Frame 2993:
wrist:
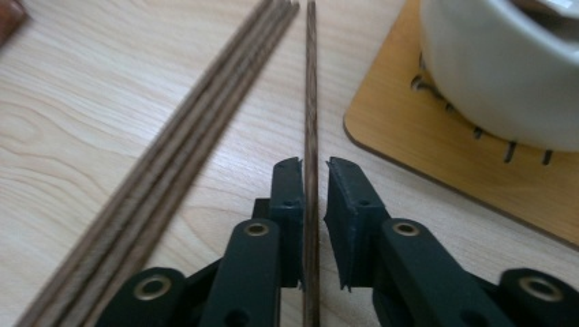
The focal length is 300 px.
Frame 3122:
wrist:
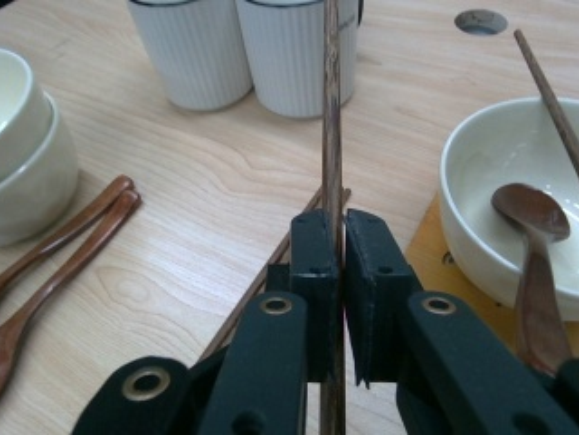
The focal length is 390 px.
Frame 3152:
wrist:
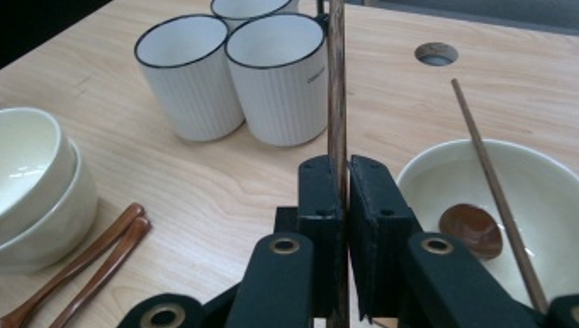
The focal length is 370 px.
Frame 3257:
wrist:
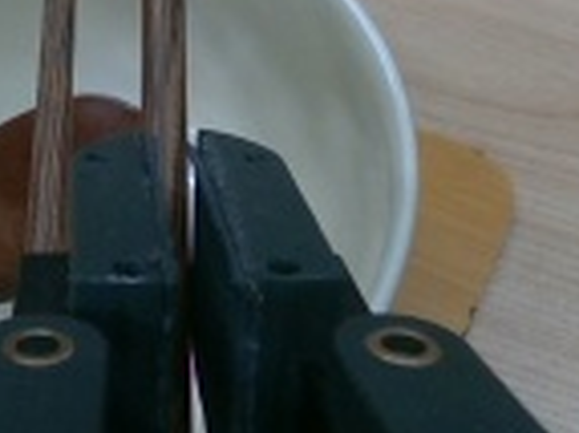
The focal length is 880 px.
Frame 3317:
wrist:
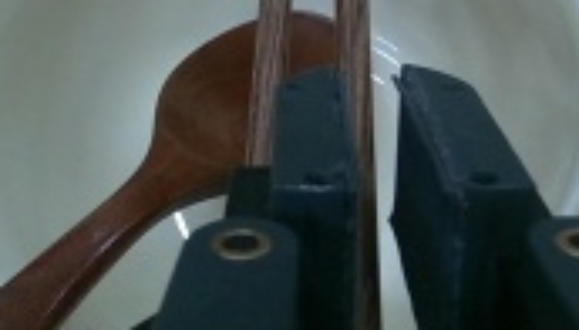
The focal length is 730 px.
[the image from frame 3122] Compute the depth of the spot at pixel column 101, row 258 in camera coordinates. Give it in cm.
26.6 cm
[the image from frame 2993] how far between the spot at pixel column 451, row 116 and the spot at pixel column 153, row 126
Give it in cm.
14.1 cm
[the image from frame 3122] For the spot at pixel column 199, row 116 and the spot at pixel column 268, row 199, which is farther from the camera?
The spot at pixel column 199, row 116
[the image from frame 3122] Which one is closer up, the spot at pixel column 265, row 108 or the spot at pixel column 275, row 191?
The spot at pixel column 275, row 191
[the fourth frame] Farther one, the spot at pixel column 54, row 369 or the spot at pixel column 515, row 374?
The spot at pixel column 515, row 374
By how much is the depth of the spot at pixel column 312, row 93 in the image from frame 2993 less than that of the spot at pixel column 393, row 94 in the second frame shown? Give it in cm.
18.3 cm
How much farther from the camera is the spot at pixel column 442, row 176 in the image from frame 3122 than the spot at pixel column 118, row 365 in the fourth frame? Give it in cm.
10.7 cm
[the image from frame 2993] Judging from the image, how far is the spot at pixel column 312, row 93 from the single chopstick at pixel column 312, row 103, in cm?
0.5 cm
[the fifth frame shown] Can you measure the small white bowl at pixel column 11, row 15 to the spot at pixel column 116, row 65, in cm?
3.2 cm
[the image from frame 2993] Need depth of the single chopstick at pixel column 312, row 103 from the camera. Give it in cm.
14.5 cm
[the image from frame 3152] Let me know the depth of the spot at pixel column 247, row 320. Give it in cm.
5.3 cm
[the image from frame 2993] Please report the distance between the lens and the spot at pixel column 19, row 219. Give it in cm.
12.6 cm
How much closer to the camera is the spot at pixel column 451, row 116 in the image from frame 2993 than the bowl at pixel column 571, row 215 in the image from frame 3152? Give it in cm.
7.9 cm
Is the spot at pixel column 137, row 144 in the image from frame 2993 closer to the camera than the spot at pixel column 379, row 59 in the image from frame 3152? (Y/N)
Y
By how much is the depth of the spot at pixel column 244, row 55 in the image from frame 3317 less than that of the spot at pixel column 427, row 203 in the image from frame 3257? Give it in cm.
4.3 cm
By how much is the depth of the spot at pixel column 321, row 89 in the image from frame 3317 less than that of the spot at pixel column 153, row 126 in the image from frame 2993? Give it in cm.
4.6 cm
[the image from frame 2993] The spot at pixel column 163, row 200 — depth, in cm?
12.5 cm
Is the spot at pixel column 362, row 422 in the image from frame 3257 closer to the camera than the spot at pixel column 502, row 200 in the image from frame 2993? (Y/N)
Y
